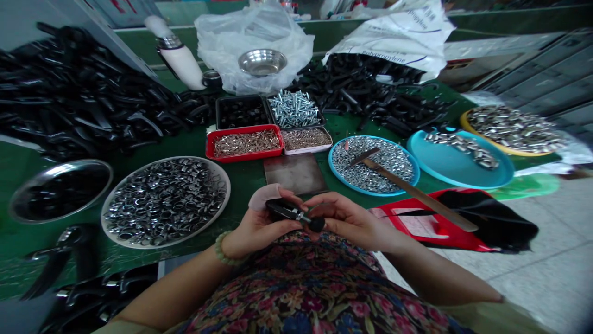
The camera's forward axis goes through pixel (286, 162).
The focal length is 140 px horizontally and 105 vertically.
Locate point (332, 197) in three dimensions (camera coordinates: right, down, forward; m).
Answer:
(0.059, 0.059, 0.182)

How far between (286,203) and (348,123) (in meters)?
0.49

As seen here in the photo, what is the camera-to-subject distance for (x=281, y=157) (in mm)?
414

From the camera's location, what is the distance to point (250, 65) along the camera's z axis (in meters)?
0.58

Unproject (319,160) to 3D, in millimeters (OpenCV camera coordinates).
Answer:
(101, -8, 434)

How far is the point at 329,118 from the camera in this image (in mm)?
525

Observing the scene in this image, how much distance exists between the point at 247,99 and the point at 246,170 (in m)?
0.37

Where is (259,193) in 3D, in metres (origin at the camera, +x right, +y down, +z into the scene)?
(-0.035, 0.052, 0.181)

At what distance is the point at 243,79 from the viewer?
535 mm

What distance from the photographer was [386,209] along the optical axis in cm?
97.9

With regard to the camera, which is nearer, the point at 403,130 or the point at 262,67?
the point at 403,130

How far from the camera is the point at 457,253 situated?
1020mm

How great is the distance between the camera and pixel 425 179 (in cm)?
40.1

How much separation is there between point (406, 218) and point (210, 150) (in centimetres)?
152.9

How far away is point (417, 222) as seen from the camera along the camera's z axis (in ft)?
3.71

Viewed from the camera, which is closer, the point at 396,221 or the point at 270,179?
the point at 270,179

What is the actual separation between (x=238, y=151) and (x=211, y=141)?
0.292ft

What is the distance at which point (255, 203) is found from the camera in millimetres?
183

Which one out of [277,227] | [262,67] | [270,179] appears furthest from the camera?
[262,67]

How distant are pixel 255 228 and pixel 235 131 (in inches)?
13.26

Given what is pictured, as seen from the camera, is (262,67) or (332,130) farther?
(262,67)

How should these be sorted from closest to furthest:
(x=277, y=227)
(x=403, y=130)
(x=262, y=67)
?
(x=277, y=227), (x=403, y=130), (x=262, y=67)

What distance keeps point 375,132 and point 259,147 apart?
0.42 meters
